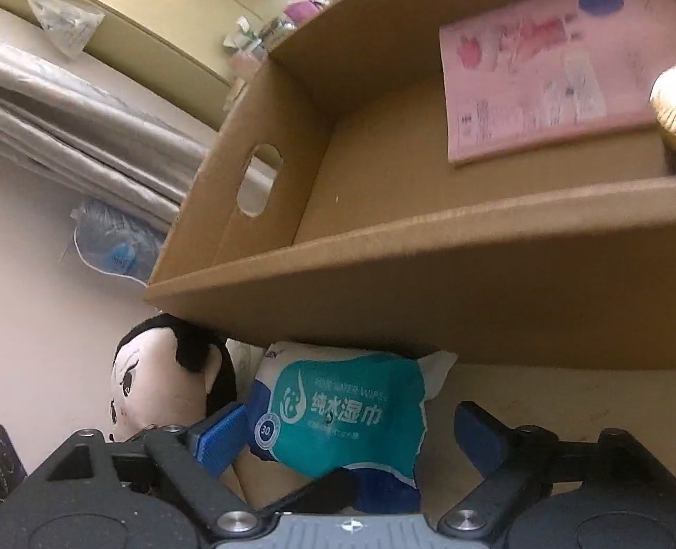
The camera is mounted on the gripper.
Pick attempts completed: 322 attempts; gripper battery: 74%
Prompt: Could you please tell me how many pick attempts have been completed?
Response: 322 attempts

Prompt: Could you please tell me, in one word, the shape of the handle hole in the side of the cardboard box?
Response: Oval

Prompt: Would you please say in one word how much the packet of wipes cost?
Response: Unknown

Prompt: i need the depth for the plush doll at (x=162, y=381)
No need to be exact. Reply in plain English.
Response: About 258 mm from the camera.

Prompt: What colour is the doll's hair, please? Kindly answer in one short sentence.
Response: The doll's hair is black.

